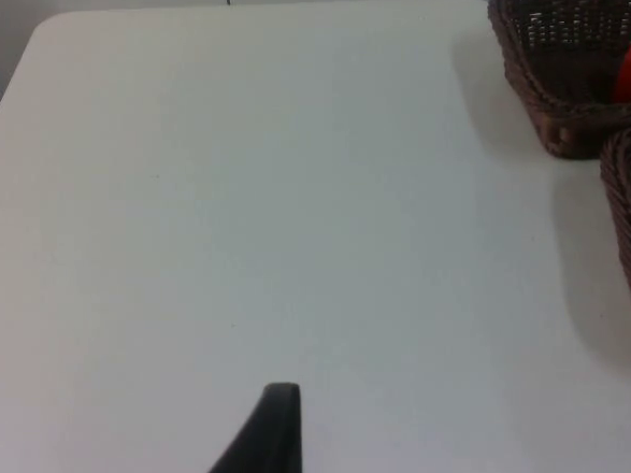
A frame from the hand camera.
So how far away from us is pixel (460, 467) in this picture? Round it. 0.39 metres
Quick check: how far is pixel (491, 346) from pixel (39, 272)? Round it. 0.34 metres
How far off is pixel (165, 405) from whoever took this picture? Round it. 0.43 metres
Which sits further from the lens, pixel (39, 272) or pixel (55, 409)? Pixel (39, 272)
how far is it pixel (460, 467) to pixel (528, 391)
Round it. 0.07 metres
Camera-to-pixel (131, 370) range? Round it. 0.44 metres
What's the length of the vector from pixel (165, 405) to pixel (55, 409)? Round it. 0.07 metres
distance from camera to pixel (528, 391)? Round it. 0.42 metres
